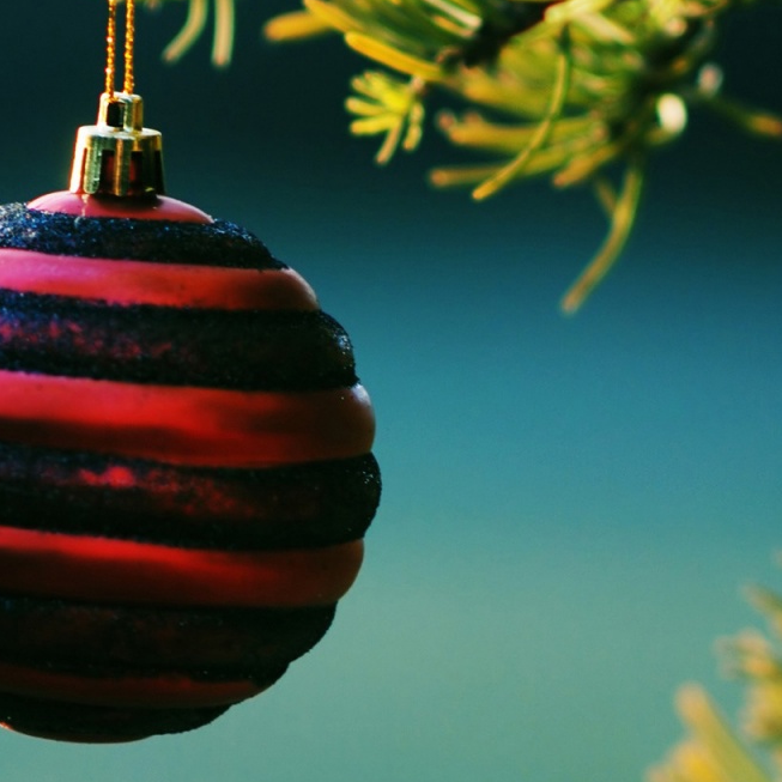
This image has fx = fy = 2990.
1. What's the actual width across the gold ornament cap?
From the image, the width of the gold ornament cap is estimated at 10 millimeters.
